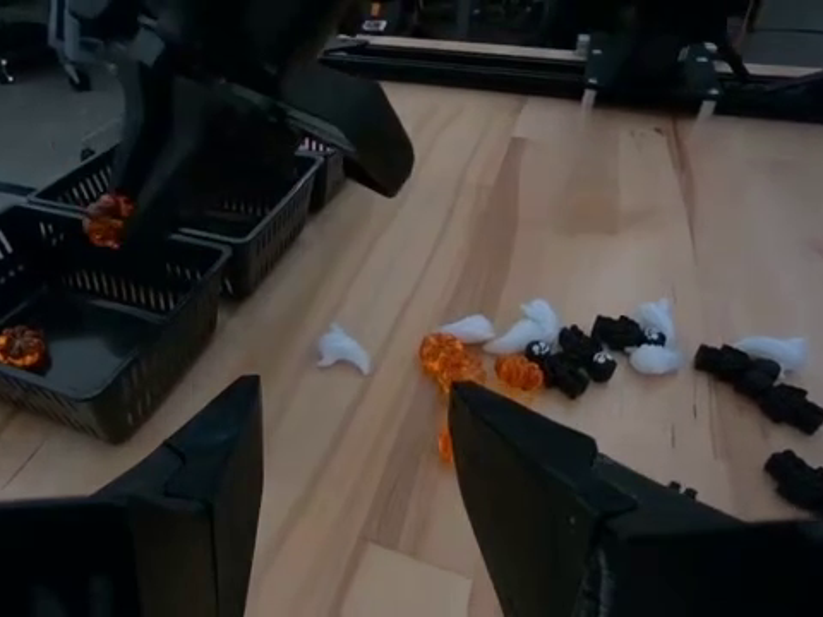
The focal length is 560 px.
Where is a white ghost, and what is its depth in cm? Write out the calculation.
Position in the image: (338, 348)
Opposite edges: (318, 343), (365, 352)
Span in the image = sqrt((365 - 318)^2 + (352 - 343)^2) = 48 px
Physical span: about 2.5 cm
Depth = focal length * physical span / span in the image = 560 * 2.5 / 48 = 29.2 cm
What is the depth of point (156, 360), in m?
0.249
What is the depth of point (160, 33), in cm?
21.4
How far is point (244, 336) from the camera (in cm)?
30.9
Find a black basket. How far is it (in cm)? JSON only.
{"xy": [120, 307], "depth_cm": 33.2}
